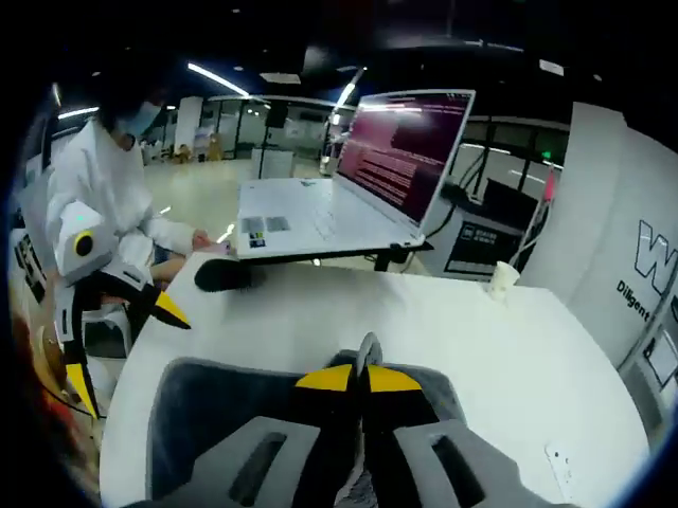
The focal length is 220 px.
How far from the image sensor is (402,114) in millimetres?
336

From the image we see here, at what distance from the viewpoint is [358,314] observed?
35.7 centimetres

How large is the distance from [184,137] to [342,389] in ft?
23.065

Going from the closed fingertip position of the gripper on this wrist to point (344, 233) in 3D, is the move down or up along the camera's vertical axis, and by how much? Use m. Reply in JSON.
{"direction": "up", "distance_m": 0.096}

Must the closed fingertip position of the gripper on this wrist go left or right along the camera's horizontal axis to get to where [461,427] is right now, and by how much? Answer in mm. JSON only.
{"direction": "right", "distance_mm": 23}

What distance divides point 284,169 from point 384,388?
142.89 inches

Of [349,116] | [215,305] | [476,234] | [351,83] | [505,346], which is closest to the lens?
[215,305]

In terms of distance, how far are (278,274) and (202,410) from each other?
10.92 inches

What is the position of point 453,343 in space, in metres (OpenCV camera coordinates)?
(0.175, 0.136, 0.336)

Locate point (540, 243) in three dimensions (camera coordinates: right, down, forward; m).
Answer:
(2.037, -0.212, 1.755)

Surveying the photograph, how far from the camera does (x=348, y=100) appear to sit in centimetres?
444.8

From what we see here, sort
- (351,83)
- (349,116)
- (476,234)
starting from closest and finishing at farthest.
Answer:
(476,234) → (351,83) → (349,116)

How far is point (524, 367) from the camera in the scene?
0.973 feet

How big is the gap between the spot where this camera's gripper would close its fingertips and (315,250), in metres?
0.156

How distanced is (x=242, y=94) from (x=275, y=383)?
6.537m

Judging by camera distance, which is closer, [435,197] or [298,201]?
[435,197]

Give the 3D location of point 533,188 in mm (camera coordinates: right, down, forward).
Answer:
(2648, -1089, 2310)

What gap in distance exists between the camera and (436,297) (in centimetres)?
44.7

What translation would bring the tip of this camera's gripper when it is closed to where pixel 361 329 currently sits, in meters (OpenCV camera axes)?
(0.005, 0.045, 0.201)

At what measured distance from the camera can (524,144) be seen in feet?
7.541

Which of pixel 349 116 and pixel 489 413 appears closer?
pixel 489 413

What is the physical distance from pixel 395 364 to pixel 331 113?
233.24 inches

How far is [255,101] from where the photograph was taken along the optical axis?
424.6 cm

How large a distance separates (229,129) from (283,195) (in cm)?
618.2

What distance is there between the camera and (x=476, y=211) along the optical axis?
1867mm

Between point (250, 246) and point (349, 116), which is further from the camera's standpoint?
point (349, 116)

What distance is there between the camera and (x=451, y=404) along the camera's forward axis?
0.223 metres
